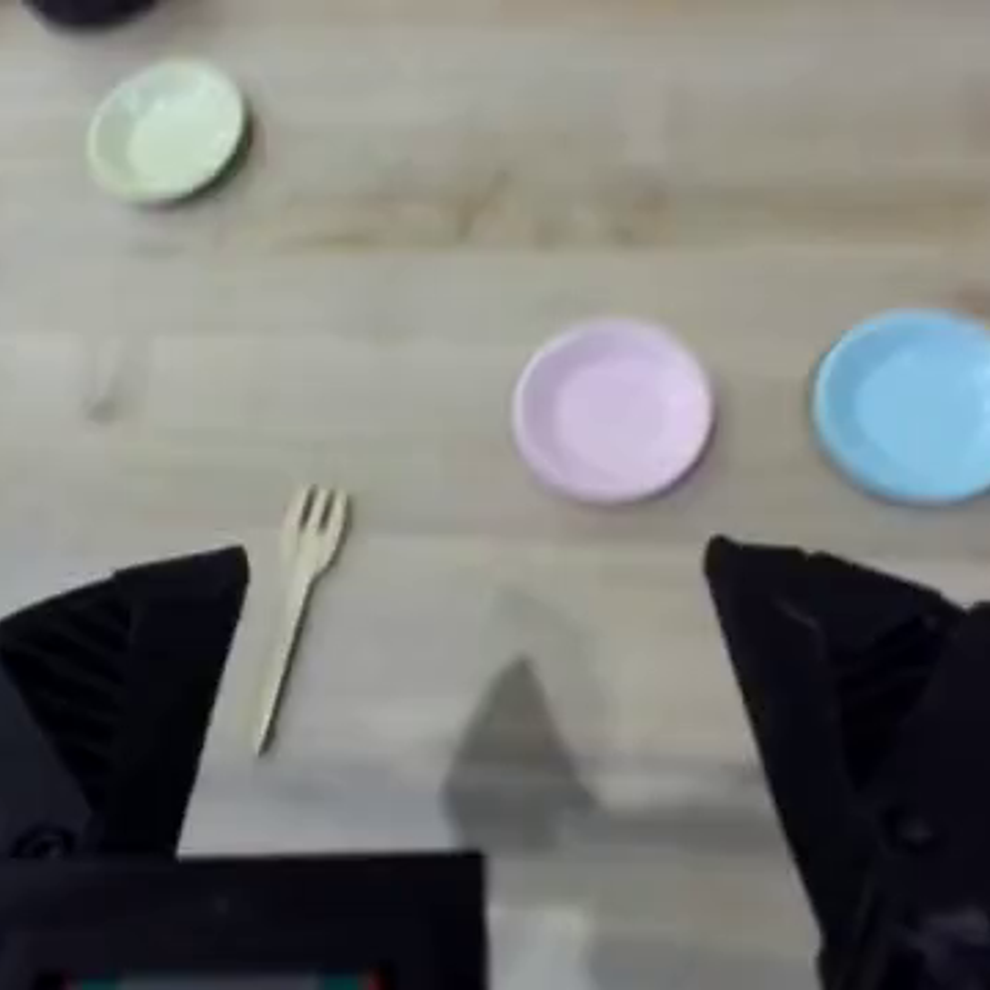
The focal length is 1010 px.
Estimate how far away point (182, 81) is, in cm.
49.7
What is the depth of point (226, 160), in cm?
47.7
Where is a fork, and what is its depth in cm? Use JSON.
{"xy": [292, 611], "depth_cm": 41.3}
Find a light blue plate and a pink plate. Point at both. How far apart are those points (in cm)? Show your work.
Light blue plate: at (925, 402), depth ~ 38.8 cm
Pink plate: at (609, 413), depth ~ 40.9 cm
Gap across the image ~ 11.9 cm
Depth gap = 40.9 - 38.8 = 2.1 cm
Straight-line distance = sqrt(gap across the image**2 + depth gap**2) = sqrt(11.9**2 + 2.1**2) = 12.1 cm
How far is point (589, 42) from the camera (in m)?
0.475
